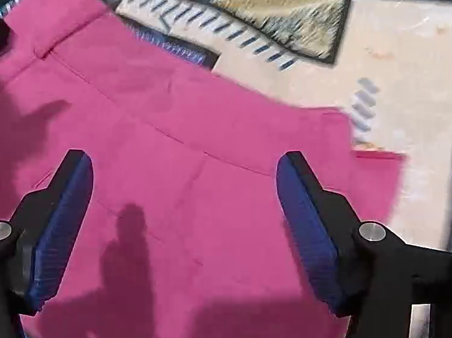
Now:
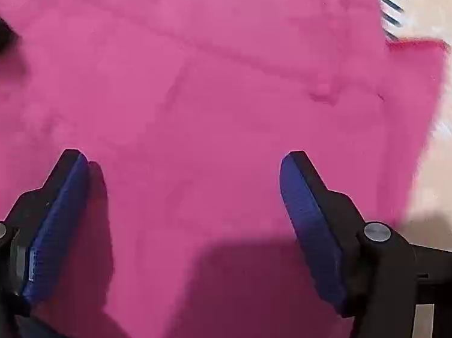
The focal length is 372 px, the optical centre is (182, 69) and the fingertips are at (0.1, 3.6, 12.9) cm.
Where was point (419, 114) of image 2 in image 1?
[375, 213]
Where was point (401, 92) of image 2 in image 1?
[363, 193]
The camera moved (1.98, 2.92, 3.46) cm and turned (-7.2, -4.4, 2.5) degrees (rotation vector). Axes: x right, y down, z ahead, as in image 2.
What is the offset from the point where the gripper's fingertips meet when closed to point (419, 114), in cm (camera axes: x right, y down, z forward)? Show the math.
Same point in image 1: (375, 213)
Lens distortion: too large to triangulate
Estimated depth ~ 11.7 cm
Right of the camera ~ 8.8 cm
Down from the camera ~ 1.7 cm
Offset = (right, down, depth) - fingertips = (8.8, 1.7, 11.7) - (0.1, 3.6, 12.9) = (8.7, -1.9, -1.2) cm
Is that point where the fingertips would close? no
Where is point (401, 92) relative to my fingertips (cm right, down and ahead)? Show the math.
Same point in image 1: (363, 193)
Lens distortion: too large to triangulate
Estimated depth ~ 12.2 cm
Right of the camera ~ 8.2 cm
Down from the camera ~ 0.9 cm
Offset = (right, down, depth) - fingertips = (8.2, 0.9, 12.2) - (0.1, 3.6, 12.9) = (8.1, -2.7, -0.7) cm
Is that point where the fingertips would close? no
